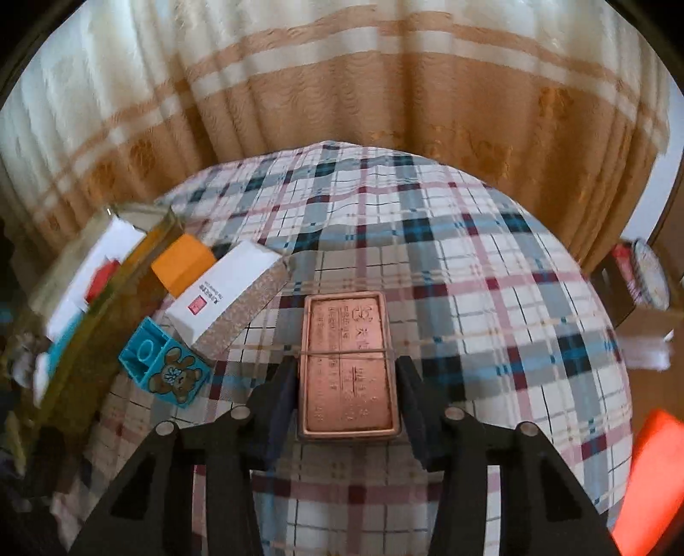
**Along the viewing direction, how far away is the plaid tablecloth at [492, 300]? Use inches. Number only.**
5.3

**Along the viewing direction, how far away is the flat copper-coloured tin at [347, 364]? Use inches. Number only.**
4.3

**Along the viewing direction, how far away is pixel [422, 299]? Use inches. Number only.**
5.8

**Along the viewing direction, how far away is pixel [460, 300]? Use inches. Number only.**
5.5

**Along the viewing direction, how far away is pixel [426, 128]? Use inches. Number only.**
12.2

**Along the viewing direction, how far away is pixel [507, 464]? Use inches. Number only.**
2.3

